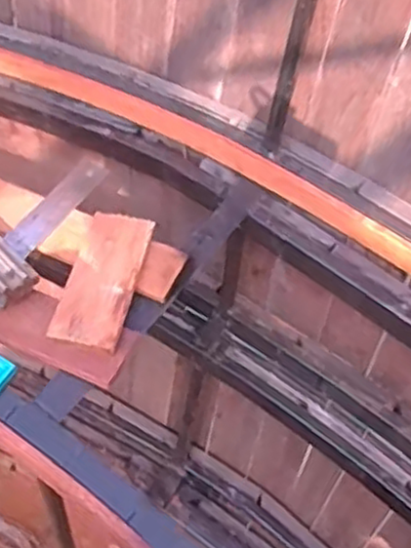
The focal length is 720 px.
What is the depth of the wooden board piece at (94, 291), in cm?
72.4
